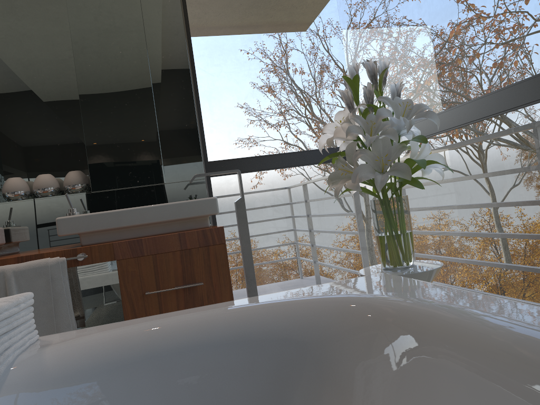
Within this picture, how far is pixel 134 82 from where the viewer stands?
262cm

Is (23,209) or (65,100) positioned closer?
(23,209)

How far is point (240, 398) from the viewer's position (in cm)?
117

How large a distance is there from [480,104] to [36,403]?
1.77m

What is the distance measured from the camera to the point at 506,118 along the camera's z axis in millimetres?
11113

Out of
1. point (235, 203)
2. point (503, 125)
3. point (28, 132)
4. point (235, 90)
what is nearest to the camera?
point (235, 203)

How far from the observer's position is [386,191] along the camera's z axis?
5.47 ft

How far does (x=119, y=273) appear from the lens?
6.99 ft

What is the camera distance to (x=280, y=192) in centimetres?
536

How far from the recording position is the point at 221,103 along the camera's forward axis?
5345 millimetres

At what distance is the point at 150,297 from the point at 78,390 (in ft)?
3.56

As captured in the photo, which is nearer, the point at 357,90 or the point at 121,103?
the point at 357,90

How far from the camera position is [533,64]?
3241mm

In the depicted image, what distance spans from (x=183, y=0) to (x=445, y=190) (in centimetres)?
270

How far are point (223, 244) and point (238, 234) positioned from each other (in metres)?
2.90

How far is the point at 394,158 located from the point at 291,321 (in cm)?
70

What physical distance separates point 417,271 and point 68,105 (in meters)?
2.20

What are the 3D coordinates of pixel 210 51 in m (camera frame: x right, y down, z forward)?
(-0.68, -1.66, 5.33)

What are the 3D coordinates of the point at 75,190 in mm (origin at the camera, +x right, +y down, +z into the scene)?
(-1072, -40, 2572)

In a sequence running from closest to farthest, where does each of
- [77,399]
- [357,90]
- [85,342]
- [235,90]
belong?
[77,399], [85,342], [357,90], [235,90]

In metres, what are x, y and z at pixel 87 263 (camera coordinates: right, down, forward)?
(-0.82, 0.29, 2.10)

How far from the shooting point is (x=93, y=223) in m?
2.17

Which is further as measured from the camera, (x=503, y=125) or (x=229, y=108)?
(x=229, y=108)
